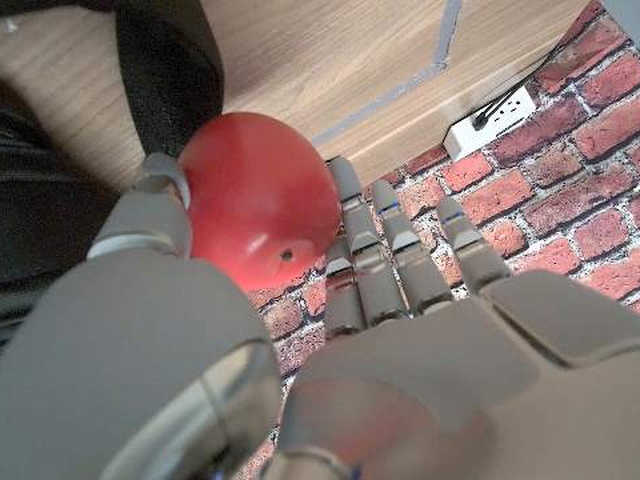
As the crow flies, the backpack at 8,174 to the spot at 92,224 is 0.040 m.
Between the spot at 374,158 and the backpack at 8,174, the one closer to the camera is the backpack at 8,174.
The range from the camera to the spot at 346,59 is 0.249 m.
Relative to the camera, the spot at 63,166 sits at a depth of 0.175 m.
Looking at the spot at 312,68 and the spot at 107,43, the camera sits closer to the spot at 107,43.
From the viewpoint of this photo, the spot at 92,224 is 0.179 m away.
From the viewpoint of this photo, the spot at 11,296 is 0.137 m away.
